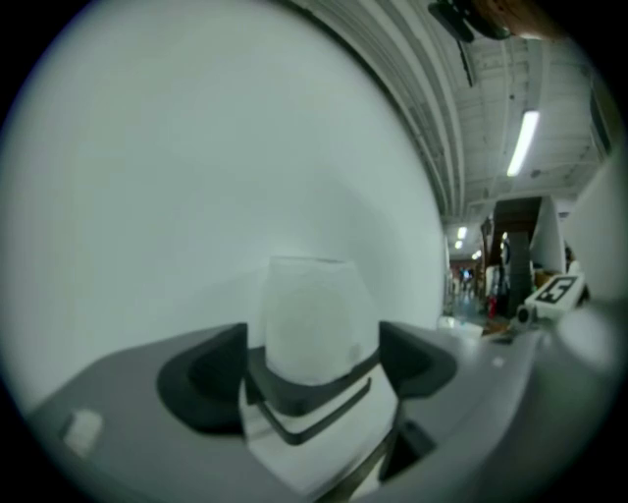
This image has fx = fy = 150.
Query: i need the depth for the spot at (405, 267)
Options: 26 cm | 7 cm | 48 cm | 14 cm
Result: 48 cm
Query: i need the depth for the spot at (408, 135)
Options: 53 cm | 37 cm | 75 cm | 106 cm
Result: 106 cm
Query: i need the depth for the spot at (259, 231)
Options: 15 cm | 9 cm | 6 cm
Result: 15 cm
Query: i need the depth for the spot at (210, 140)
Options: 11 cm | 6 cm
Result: 11 cm
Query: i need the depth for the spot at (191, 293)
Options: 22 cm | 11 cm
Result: 11 cm
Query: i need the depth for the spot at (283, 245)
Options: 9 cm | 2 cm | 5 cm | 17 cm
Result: 17 cm
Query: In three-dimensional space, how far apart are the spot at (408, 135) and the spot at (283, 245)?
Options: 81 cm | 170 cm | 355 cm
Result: 170 cm
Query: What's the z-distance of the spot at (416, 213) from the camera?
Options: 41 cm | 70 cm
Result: 70 cm
